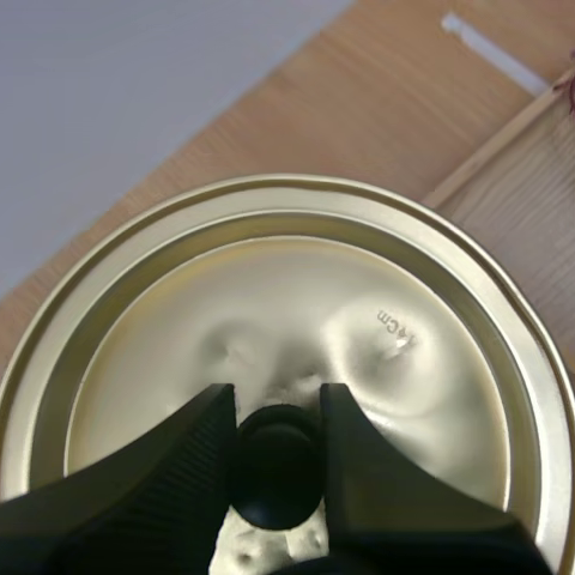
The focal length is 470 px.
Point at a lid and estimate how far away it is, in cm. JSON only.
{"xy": [276, 286], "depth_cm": 14.7}
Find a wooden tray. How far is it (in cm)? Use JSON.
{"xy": [548, 194], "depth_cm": 26.9}
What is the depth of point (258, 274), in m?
0.148
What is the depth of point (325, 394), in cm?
11.8
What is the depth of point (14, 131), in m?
0.332
